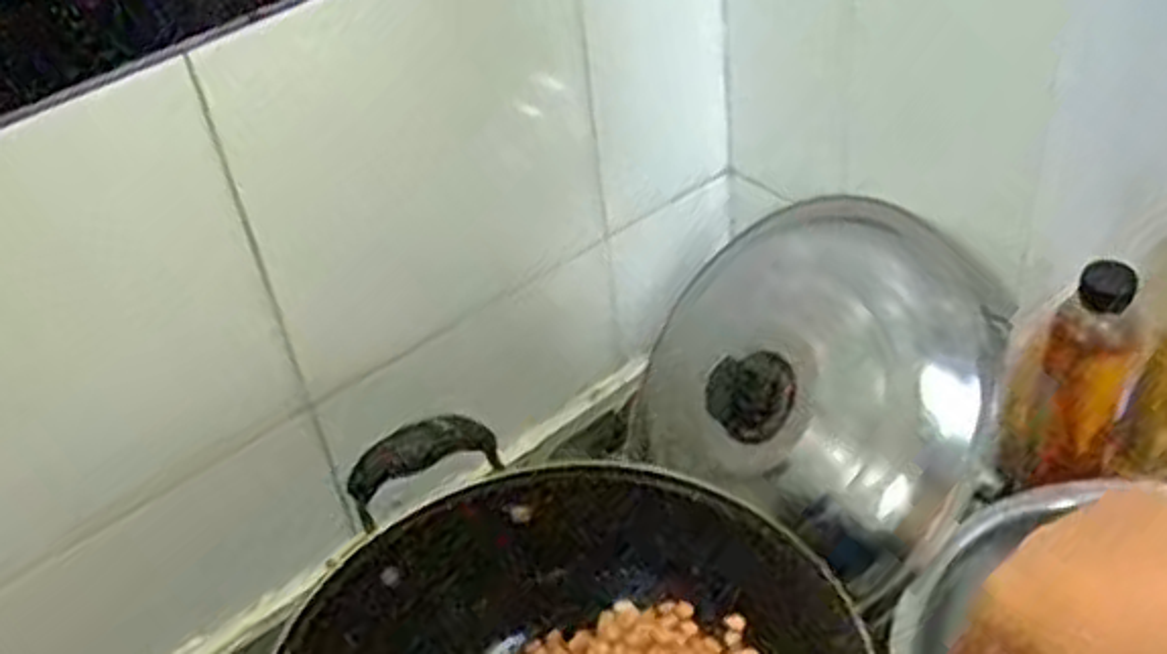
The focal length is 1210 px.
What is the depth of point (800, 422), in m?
0.759
